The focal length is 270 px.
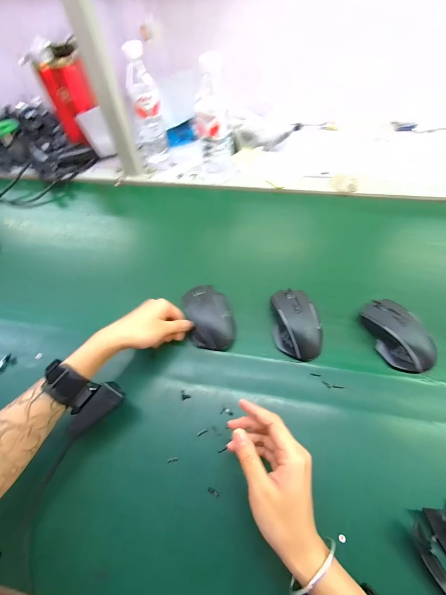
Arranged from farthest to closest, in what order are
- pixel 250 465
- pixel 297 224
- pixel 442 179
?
pixel 297 224 > pixel 442 179 > pixel 250 465

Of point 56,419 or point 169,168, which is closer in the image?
point 56,419

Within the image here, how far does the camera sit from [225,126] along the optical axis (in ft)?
1.768

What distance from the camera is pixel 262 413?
0.967ft

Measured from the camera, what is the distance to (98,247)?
1.819ft

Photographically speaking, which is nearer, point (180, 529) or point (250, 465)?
point (250, 465)

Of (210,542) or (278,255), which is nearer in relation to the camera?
(210,542)

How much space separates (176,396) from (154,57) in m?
0.769

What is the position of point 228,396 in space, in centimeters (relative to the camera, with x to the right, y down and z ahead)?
(0.8, 13.8, 37.9)

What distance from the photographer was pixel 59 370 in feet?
0.998

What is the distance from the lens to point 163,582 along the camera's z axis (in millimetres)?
281

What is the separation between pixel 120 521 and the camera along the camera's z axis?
31.0cm

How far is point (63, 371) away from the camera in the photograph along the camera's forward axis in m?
0.306

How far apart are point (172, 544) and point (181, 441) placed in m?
0.100

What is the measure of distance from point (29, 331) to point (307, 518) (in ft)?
1.725

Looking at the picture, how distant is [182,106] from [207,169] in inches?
10.29

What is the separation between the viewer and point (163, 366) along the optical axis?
0.409 metres

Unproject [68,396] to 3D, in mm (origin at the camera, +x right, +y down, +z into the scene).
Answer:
(-180, 116, 311)

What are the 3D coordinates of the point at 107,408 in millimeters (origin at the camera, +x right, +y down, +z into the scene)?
(-144, 138, 332)

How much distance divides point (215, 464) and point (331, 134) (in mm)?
824

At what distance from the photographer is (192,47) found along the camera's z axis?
662 millimetres

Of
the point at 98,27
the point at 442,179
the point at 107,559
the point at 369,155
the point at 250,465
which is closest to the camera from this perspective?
the point at 250,465

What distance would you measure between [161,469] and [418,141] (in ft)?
3.024
